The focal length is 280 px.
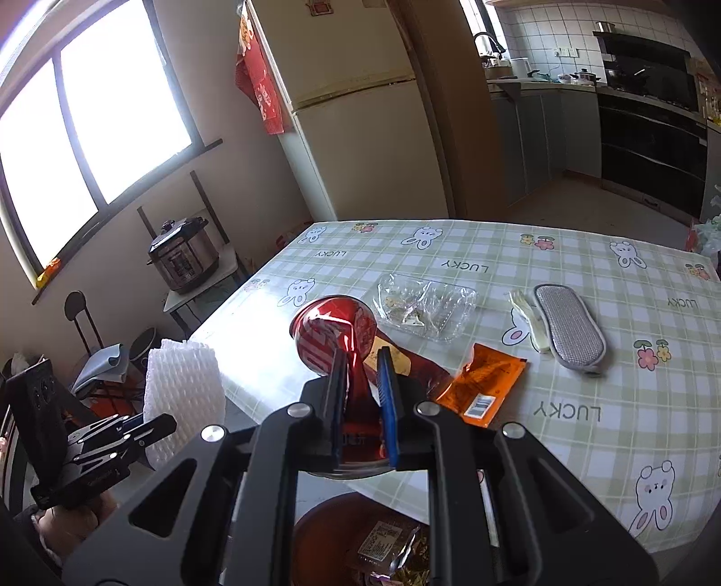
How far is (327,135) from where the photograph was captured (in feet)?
2.51

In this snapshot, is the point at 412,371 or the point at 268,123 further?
the point at 268,123

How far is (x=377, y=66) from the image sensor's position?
704 mm

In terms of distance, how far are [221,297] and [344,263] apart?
2.921ft

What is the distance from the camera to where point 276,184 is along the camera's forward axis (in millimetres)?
1338

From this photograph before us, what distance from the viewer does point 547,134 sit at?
1.31 meters

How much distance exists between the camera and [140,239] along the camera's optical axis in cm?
107.6

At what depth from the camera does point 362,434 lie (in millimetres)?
95

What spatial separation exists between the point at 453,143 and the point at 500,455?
1115mm

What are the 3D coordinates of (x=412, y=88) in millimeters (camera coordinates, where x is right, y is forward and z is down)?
(185, 789, -717)

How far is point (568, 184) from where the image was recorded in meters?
1.54

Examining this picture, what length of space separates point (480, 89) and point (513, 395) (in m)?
1.16

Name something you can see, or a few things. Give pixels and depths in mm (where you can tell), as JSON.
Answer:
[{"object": "desk", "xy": [586, 450]}, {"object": "clear plastic tray", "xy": [426, 307]}, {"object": "bin", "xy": [315, 527]}, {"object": "crushed red can", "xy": [335, 336]}, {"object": "orange wrapper", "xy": [485, 383], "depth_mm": 305}]

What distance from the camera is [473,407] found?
0.29 meters

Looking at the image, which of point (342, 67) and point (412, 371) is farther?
point (342, 67)

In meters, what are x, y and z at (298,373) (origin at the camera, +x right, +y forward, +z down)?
(-0.100, 0.426, 0.137)

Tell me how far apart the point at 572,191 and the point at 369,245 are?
1.78m

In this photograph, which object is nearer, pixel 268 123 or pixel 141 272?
pixel 268 123
